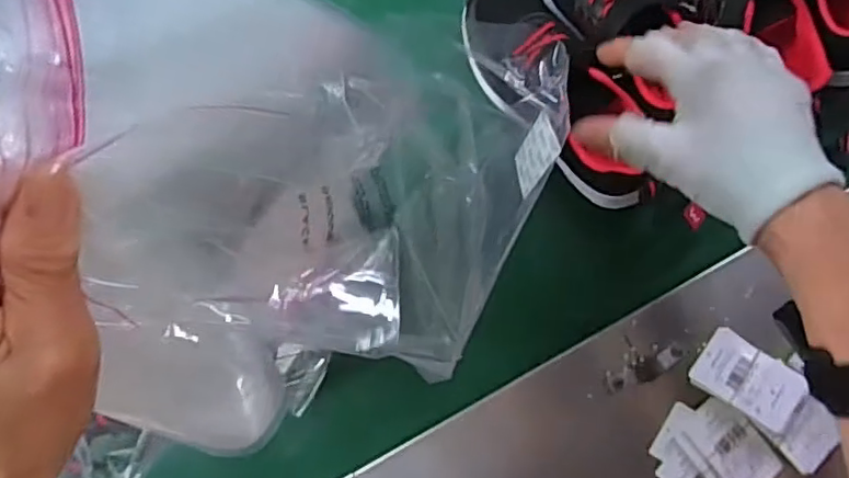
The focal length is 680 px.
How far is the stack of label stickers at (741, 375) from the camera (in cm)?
56.7
